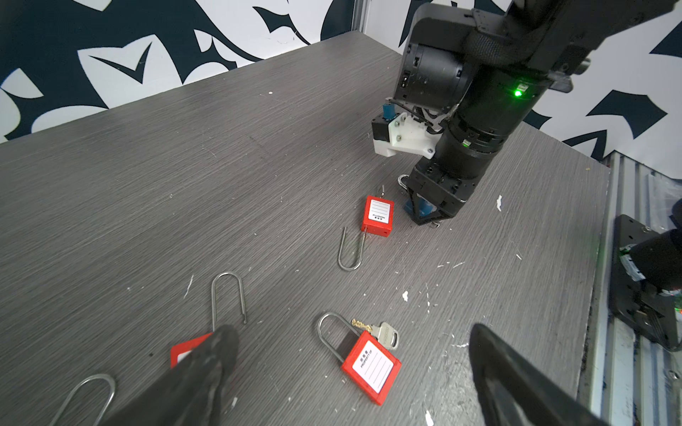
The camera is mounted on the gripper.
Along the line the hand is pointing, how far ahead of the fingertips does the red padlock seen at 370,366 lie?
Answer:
7.4 cm
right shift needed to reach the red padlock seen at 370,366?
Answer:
Yes
